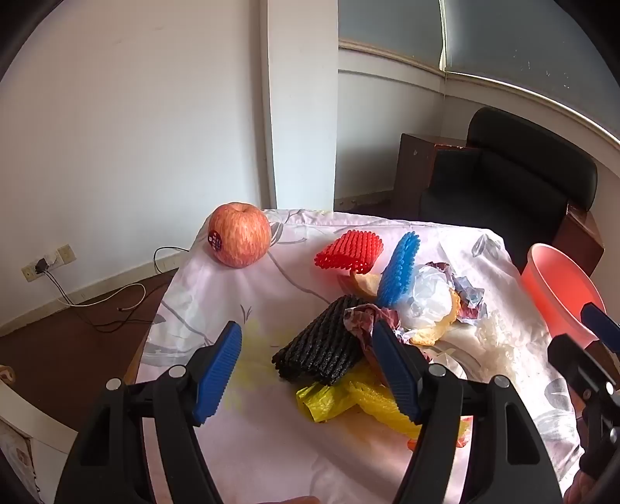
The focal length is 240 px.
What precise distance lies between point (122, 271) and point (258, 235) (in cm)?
106.3

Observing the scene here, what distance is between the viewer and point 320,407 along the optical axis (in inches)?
5.46

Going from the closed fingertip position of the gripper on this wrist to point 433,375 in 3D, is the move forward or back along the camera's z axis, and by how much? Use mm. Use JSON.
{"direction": "back", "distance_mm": 63}

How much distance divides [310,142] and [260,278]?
751mm

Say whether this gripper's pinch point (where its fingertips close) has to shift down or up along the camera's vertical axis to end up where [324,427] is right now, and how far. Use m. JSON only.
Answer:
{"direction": "down", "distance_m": 0.094}

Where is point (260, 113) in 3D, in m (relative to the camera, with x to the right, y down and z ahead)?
(-0.188, -0.588, 0.790)

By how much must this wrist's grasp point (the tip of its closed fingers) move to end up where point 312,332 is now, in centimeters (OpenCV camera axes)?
(0.3, 1.7, 4.4)

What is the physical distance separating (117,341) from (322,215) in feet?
3.213

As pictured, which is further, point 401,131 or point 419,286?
point 401,131

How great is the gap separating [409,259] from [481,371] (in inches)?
5.93

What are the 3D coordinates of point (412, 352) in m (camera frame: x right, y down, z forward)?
(0.041, 0.035, 0.084)

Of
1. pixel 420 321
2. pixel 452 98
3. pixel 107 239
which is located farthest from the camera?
pixel 452 98

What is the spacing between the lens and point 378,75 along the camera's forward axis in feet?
3.038

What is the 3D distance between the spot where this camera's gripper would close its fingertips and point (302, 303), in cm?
12.6

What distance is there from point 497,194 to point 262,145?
3.696ft

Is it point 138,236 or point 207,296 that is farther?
point 138,236

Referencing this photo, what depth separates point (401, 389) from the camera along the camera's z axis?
2.95 inches

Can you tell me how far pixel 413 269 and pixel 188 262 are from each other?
266 millimetres

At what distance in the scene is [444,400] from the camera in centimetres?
5.6

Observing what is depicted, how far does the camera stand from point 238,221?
263mm

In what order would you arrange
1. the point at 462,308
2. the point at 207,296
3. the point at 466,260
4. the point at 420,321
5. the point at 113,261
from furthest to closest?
the point at 113,261 > the point at 466,260 > the point at 207,296 > the point at 462,308 > the point at 420,321

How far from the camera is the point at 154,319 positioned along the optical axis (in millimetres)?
219

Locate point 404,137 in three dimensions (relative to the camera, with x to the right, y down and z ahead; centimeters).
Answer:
(40.3, -52.7, 83.9)

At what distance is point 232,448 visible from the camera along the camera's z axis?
0.137 m

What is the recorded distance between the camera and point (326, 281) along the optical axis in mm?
280

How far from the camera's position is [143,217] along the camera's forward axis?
835 mm

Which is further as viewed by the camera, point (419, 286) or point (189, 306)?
point (189, 306)
